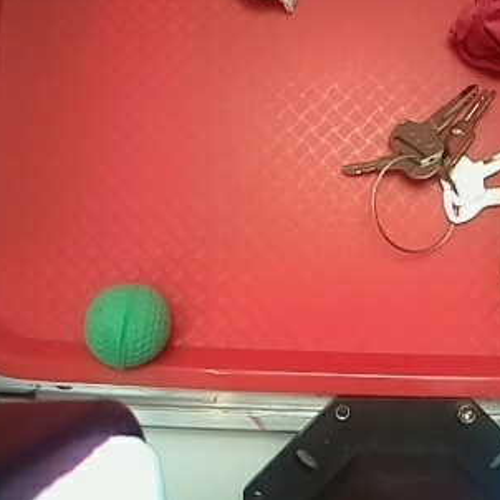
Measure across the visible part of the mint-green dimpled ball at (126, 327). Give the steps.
Real span ≈ 3.7 cm
Endpoints: (85, 327), (171, 327)
Span in the image = 171 - 85 = 86 px
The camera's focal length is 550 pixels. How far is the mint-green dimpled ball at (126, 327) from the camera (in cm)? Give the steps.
Distance from the camera = focal length * real span / span in the image = 550 * 3.7 / 86 = 23.7 cm
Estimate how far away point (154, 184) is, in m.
0.272
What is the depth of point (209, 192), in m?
0.272
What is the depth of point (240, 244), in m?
0.269
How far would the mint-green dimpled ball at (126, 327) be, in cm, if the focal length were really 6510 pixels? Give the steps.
Distance from the camera = focal length * real span / span in the image = 6510 * 3.7 / 86 = 280.1 cm
